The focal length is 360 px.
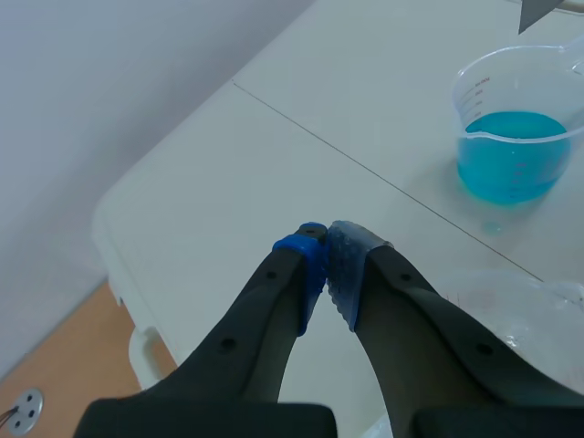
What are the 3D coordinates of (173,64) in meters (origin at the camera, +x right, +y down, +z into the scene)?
(-0.195, -0.261, 0.575)

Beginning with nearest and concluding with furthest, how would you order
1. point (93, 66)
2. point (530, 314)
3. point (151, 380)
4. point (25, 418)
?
point (530, 314) → point (151, 380) → point (93, 66) → point (25, 418)

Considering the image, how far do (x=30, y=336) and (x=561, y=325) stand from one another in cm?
81.5

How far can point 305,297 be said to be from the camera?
110 millimetres

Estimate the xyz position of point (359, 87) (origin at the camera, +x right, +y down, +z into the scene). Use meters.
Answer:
(0.073, -0.158, 0.405)

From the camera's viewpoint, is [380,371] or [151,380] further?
[151,380]

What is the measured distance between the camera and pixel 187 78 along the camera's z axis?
60.2 cm

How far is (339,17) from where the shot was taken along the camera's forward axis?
47.9 cm

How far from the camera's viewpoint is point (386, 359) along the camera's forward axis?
0.09 metres

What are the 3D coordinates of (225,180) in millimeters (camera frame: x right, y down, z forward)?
(-78, -52, 408)

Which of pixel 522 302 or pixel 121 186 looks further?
pixel 121 186

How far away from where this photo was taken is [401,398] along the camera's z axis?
0.279 feet

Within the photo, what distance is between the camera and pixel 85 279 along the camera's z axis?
2.237 feet

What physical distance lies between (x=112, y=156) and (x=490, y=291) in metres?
0.58

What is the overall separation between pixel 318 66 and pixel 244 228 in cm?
23.2

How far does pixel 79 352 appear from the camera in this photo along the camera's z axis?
2.130 feet

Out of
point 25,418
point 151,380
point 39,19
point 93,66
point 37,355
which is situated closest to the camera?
point 151,380

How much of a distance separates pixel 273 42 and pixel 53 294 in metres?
0.58

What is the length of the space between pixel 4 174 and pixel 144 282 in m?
0.32

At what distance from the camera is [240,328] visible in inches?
2.88

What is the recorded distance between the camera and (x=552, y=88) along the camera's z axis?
0.26m

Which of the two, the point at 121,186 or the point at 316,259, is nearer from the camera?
the point at 316,259

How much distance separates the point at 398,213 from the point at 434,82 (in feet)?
0.52
